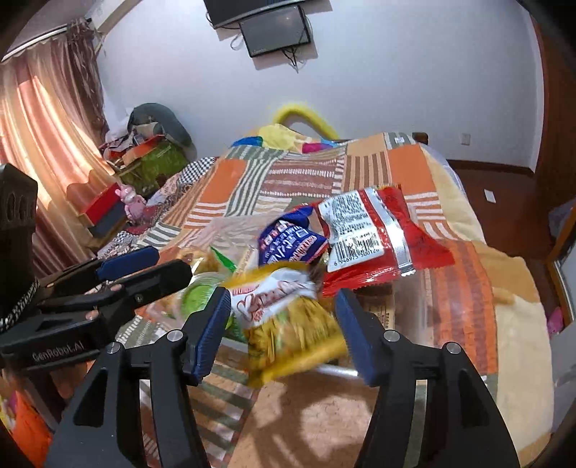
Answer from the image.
Prompt: From where this photo was taken, how far away is the spot at (437,206)?
Response: About 35.1cm from the camera.

Prompt: Locate the heaped yellow packet and estimate the distance from the camera (cm).
Response: (288,324), 12.7cm

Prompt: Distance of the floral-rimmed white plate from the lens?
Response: This image doesn't seem to have a floral-rimmed white plate in it.

